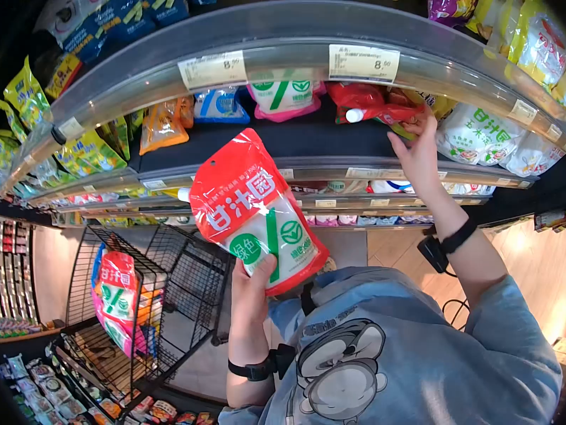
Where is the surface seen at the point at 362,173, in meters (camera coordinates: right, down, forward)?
(0.160, -0.080, 0.415)

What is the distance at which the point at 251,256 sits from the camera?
0.953 feet

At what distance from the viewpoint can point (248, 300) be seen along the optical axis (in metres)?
0.285

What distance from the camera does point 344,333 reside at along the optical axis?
30.3 cm

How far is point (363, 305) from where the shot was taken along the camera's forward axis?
13.05 inches

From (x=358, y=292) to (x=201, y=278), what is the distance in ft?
3.379

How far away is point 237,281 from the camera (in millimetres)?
314

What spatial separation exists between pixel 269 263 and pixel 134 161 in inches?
18.02

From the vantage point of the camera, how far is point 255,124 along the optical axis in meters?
0.440

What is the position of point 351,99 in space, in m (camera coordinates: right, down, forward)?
(0.129, -0.218, 0.363)

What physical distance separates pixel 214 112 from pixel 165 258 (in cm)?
108.7

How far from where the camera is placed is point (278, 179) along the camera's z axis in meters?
0.301

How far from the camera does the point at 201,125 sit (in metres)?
0.450

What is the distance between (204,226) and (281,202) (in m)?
0.114

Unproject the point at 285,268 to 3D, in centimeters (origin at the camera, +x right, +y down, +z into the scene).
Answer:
(0.4, 7.9, 30.2)

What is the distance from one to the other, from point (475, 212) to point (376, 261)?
0.776 m

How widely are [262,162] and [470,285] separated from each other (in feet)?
1.220

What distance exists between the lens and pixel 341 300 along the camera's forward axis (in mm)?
372
